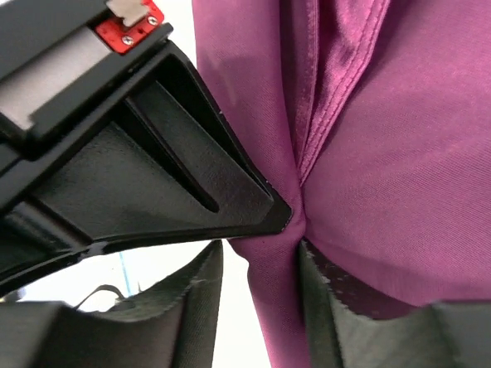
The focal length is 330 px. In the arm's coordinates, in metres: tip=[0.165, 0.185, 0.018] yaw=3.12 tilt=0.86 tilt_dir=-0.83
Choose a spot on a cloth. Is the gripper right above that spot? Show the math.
Cloth: at (380, 111)
Spot straight below the gripper: (259, 244)
Gap right in the image: about 0.046 m
Gap up in the image: about 0.060 m
Image right, in the arm's axes = (cos(yaw), sin(yaw)) = (cos(3.12), sin(3.12)) = (-1.000, 0.022)
Image up, in the arm's axes = (-sin(yaw), cos(yaw)) = (-0.022, -1.000)
Move = gap right * image right + gap up * image up = 0.046 * (-1.000, 0.022) + 0.060 * (-0.022, -1.000) = (-0.047, -0.059) m
Goal = tip + move = (0.165, 0.185) + (-0.047, -0.059) = (0.118, 0.126) m
Distance to move = sqrt((-0.047)^2 + (-0.059)^2) = 0.075 m
Lined up (within 0.02 m)? 0.075 >= 0.02, so no
